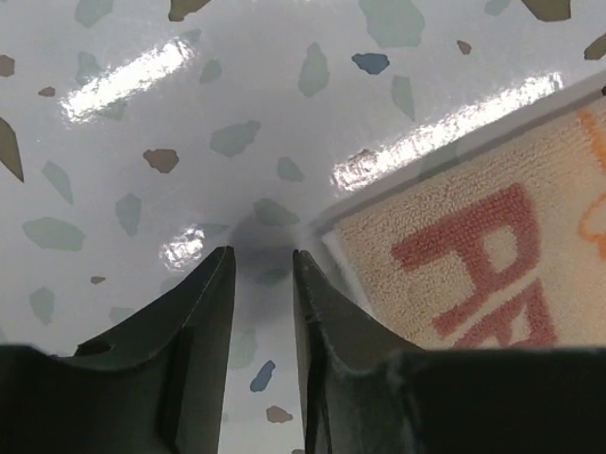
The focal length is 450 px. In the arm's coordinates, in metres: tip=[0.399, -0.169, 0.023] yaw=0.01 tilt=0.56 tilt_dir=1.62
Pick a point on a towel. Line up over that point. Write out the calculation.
Towel: pixel (511, 249)
Where the gripper would land: (263, 248)
Gap right in the picture ≈ 0.086 m
Gap up in the picture ≈ 0.002 m
Picture right, in the arm's axes = (cos(yaw), sin(yaw)) = (cos(0.01), sin(0.01)) = (1.000, 0.010)
Picture up, in the arm's axes = (-sin(yaw), cos(yaw)) = (-0.010, 1.000)
Move = gap right × picture right + gap up × picture up = 0.086 × (1.000, 0.010) + 0.002 × (-0.010, 1.000) = (0.086, 0.003) m
Target = tip + move = (0.399, -0.169) + (0.086, 0.003) = (0.485, -0.166) m
Length of the move = √(0.086² + 0.003²) = 0.086 m
Lined up to begin with (within 0.02 m)? 0.086 ≥ 0.02, so no
